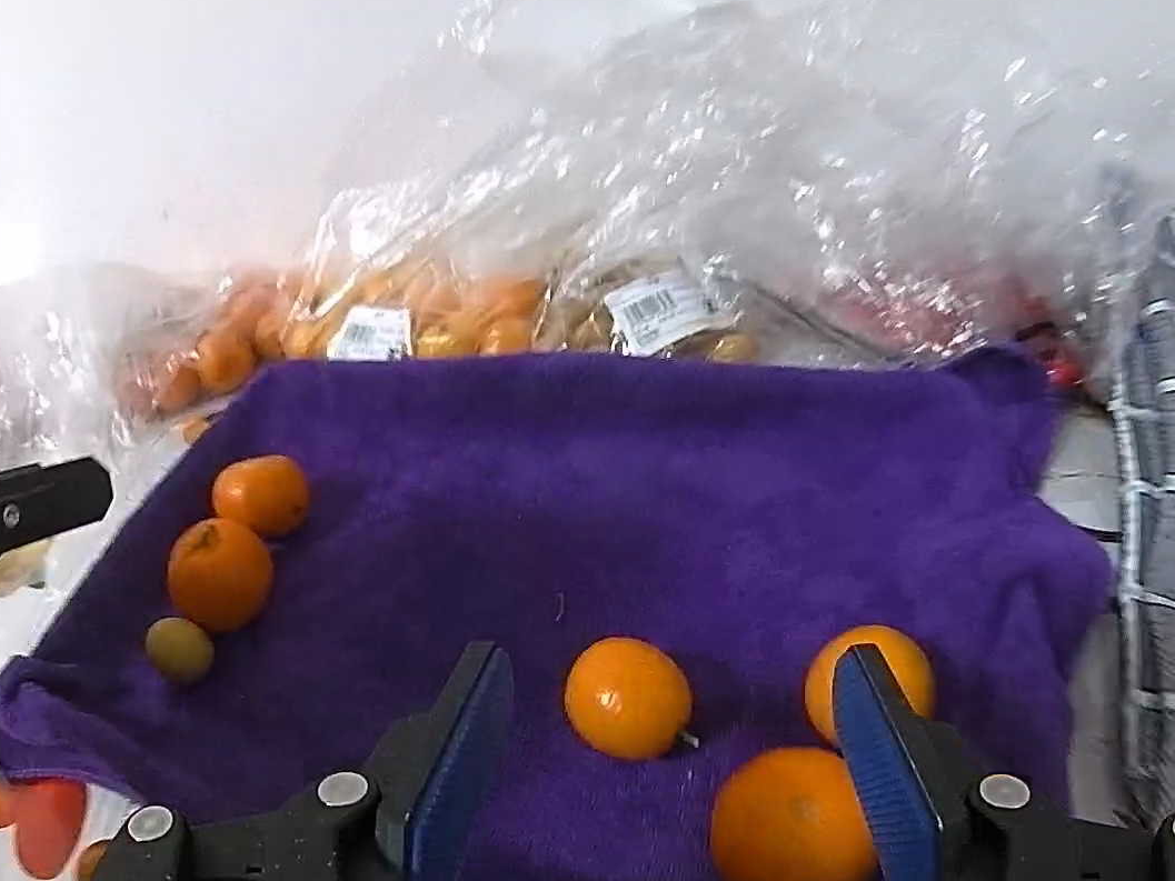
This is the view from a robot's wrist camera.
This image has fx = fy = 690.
[request] Width across the glossy orange located at (625, 696), please. Report lengths in meters.
[reply] 0.033
[request] I'm wondering how far the glossy orange located at (625, 696) is from the purple towel located at (717, 514). Report lengths in meters.
[reply] 0.096
[request] Which is farther from the spot the photo was taken from, the glossy orange located at (625, 696) or the purple towel located at (717, 514)?
[reply] purple towel
